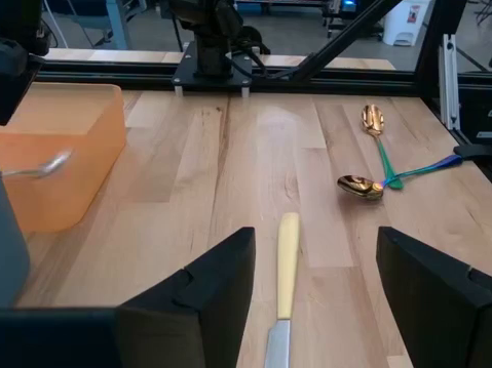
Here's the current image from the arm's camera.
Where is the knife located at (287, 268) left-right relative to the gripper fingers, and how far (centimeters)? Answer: About 1.1 cm to the left.
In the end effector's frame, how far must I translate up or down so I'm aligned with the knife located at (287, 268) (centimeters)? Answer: Go 10.6 cm down.
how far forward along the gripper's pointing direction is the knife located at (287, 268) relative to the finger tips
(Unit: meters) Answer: Approx. 0.146 m.
